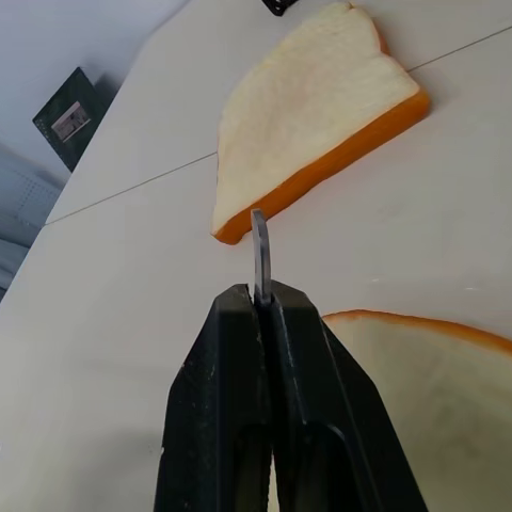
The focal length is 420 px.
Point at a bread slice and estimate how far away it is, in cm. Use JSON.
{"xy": [329, 96], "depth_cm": 19.9}
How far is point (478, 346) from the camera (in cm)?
10.0
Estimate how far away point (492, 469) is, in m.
0.088
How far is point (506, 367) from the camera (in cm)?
9.4
